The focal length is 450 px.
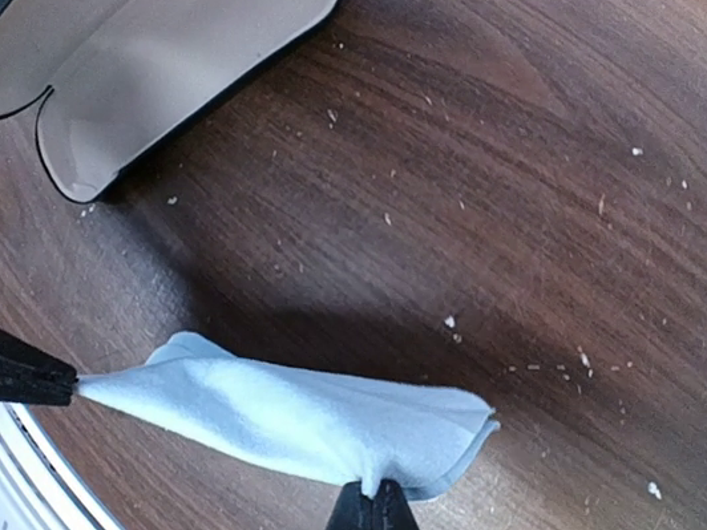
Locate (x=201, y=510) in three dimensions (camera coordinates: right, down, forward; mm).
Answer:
(-68, 108, 171)

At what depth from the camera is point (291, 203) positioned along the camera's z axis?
0.540 feet

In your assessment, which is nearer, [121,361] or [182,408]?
[182,408]

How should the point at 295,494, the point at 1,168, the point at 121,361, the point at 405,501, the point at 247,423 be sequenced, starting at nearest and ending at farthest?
the point at 405,501 → the point at 247,423 → the point at 295,494 → the point at 121,361 → the point at 1,168

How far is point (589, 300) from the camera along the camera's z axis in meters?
0.137

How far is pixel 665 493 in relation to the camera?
0.125 m

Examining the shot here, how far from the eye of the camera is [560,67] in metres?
0.141

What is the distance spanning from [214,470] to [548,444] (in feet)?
0.432

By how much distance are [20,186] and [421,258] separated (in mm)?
227

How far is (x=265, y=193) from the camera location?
0.168 m

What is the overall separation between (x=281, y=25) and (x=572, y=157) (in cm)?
11.8

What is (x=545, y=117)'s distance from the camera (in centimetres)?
14.3

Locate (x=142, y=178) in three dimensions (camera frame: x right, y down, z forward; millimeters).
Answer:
(-94, -38, 183)

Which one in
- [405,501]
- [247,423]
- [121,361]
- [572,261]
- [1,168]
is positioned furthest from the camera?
[1,168]

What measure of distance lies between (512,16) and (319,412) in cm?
15.2

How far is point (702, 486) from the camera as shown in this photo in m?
0.121

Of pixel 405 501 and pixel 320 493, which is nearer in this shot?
pixel 405 501

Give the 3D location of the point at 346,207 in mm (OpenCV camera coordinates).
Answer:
(-3, -20, 159)

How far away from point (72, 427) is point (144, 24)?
0.650 feet

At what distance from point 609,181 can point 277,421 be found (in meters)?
0.130

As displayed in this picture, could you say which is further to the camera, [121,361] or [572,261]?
[121,361]

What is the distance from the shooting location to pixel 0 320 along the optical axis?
0.691 feet

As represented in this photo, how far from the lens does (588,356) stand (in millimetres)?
136
